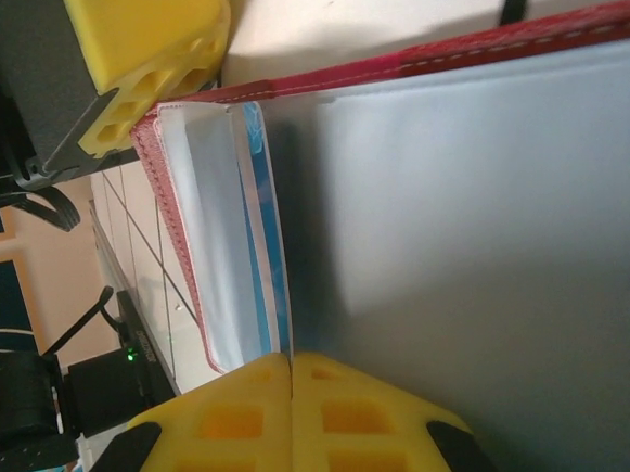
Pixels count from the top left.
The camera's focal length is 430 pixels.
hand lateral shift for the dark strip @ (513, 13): Right by 2.9 centimetres
